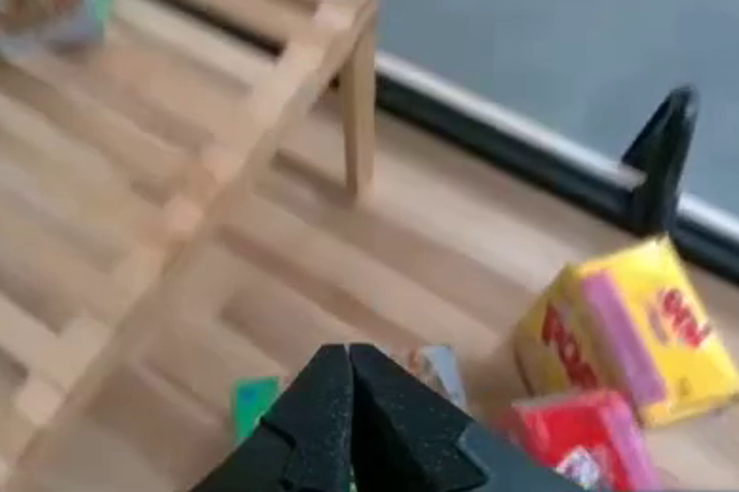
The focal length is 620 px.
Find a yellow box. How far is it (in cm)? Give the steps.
Pixel: (618, 331)
Endpoints: (593, 260), (648, 424)
Span in pixels = sqrt((648 - 593)^2 + (424 - 260)^2) = 173 px
True span: about 6.7 cm
Distance from the camera = focal length * true span / span in pixels = 620 * 6.7 / 173 = 24.0 cm
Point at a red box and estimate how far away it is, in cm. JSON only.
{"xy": [576, 432], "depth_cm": 23.0}
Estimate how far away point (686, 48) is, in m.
1.415
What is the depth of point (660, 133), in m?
0.371
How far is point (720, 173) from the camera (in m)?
1.292
